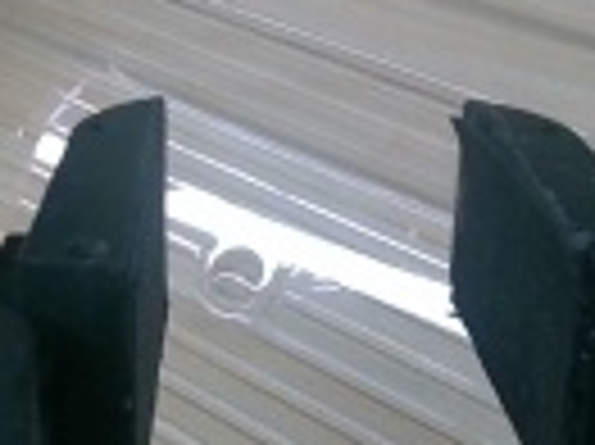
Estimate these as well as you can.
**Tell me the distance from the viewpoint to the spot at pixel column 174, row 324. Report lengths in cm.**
23.7 cm

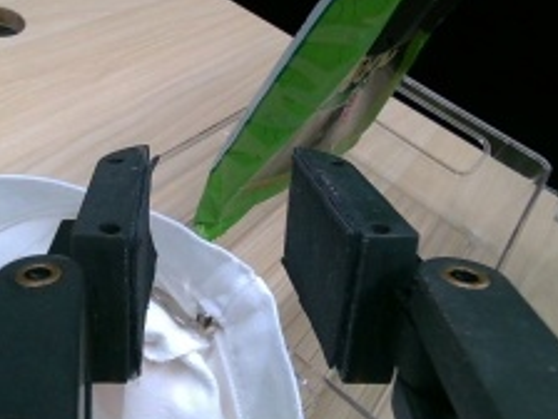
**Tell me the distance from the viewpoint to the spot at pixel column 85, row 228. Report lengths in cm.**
7.8 cm

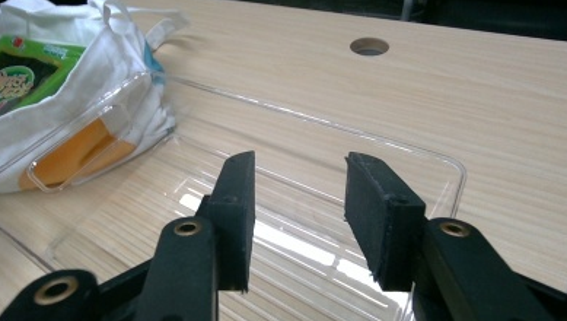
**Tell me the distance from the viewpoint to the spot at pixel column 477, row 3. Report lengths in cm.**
90.5 cm

